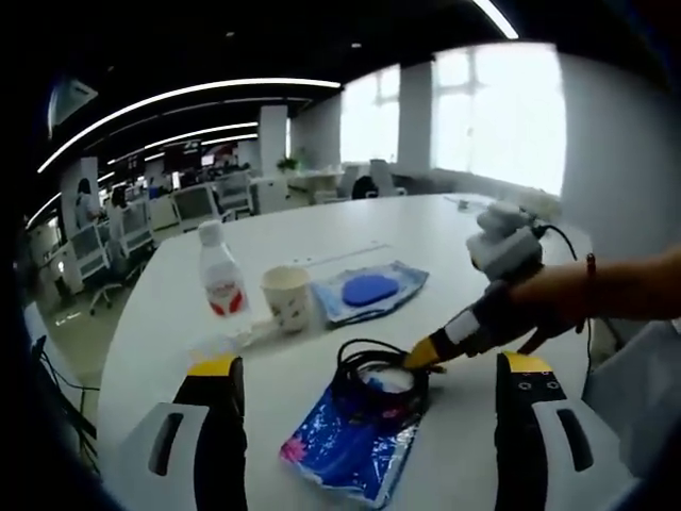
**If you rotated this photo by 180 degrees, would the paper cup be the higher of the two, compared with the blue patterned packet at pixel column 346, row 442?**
No.

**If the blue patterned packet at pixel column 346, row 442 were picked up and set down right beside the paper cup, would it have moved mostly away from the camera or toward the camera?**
Away from the camera.

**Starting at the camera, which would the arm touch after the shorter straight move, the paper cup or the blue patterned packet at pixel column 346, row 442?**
The blue patterned packet.

